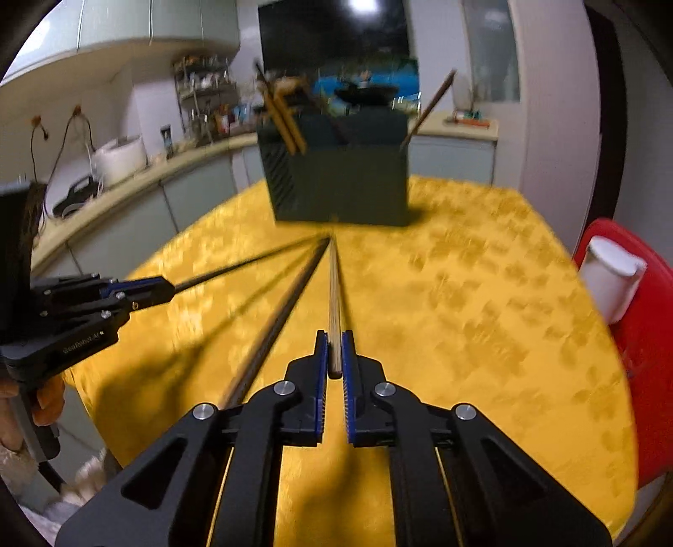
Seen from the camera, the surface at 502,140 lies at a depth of 70 centimetres.
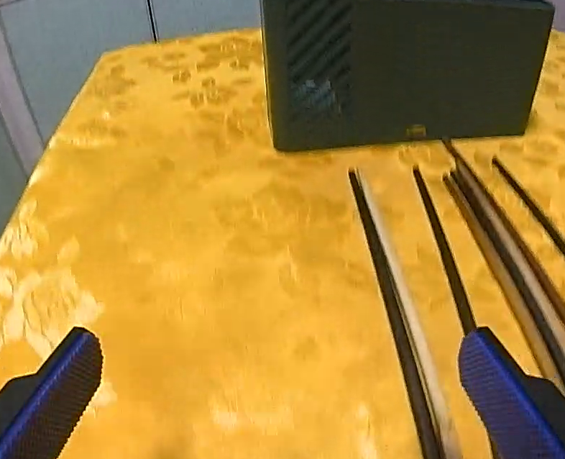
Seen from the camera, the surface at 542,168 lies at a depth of 29 centimetres.
